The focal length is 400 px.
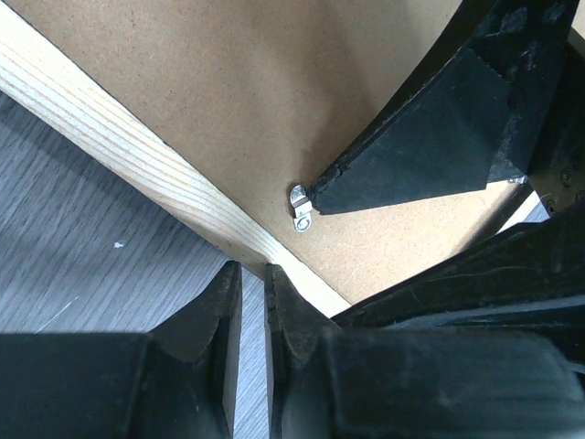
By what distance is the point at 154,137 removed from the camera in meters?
0.111

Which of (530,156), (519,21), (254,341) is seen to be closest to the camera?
(519,21)

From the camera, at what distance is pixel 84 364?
0.100 ft

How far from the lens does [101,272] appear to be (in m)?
0.133

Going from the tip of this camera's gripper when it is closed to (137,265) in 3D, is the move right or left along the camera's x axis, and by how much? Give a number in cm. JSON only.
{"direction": "left", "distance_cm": 4.1}

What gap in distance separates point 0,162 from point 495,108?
14.5 centimetres

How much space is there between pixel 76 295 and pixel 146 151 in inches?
2.42

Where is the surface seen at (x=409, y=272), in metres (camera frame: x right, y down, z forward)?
(0.063, 0.029, 0.223)

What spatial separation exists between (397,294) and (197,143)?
7.3cm

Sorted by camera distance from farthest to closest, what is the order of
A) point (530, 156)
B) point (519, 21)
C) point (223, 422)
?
point (530, 156) → point (519, 21) → point (223, 422)

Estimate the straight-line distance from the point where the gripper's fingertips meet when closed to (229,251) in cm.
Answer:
1.6

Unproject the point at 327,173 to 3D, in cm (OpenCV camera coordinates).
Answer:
(1.2, -1.7, 14.6)

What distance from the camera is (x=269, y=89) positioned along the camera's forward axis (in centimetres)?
12.8

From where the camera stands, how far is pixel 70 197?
117mm

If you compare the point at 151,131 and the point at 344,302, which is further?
the point at 344,302

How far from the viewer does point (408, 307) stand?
3.71 inches

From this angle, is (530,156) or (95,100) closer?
(95,100)

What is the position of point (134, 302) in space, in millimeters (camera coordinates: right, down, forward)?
(-60, 32, 146)

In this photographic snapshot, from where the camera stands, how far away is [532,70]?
118mm

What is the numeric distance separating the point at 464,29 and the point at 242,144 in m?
0.072

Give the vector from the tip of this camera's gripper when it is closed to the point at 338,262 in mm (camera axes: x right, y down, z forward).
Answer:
(37, 1, 38)

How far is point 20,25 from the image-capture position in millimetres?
85

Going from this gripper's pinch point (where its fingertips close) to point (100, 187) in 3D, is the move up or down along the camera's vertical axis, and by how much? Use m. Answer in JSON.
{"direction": "up", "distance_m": 0.029}

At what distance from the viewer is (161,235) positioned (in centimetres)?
14.0

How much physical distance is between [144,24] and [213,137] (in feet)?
0.122

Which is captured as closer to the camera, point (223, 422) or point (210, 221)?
point (223, 422)
